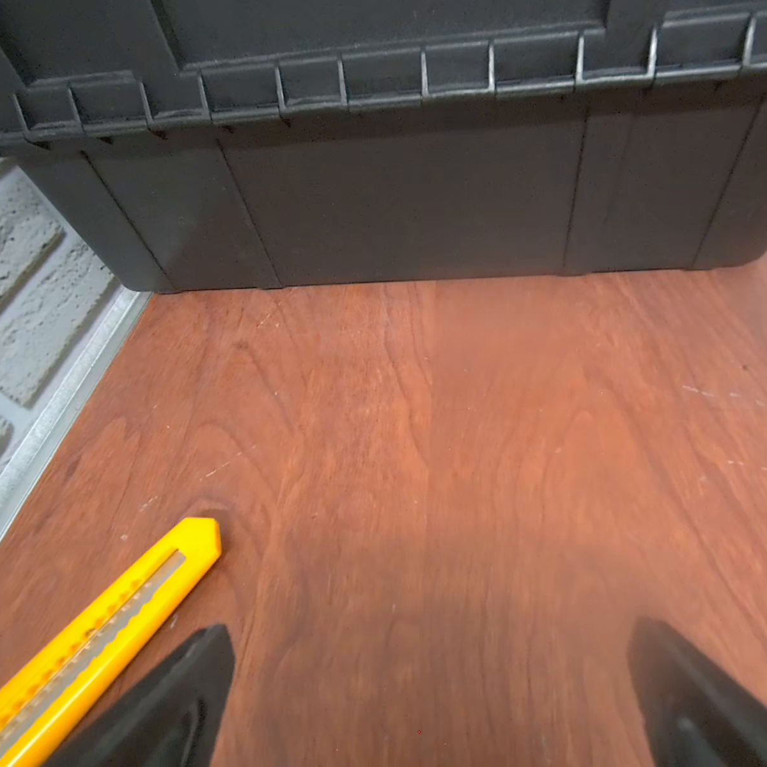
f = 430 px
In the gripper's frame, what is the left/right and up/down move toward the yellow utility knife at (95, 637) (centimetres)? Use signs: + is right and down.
-12.5, 5.8
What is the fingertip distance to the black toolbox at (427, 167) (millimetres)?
189
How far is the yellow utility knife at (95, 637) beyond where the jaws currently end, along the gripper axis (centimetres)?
4.1
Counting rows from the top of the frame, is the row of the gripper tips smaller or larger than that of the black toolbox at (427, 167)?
larger
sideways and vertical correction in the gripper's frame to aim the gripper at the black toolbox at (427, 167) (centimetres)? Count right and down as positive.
-0.3, -8.6
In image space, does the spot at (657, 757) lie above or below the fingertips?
below
